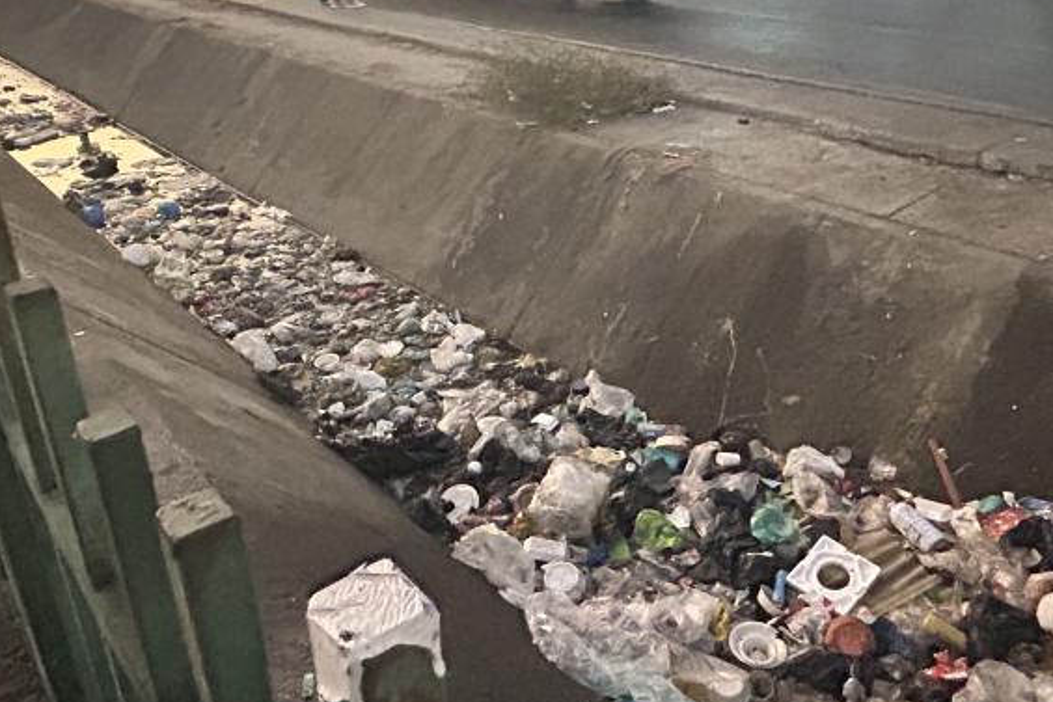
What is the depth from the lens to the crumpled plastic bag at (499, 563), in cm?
357.8
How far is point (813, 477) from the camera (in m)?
3.97
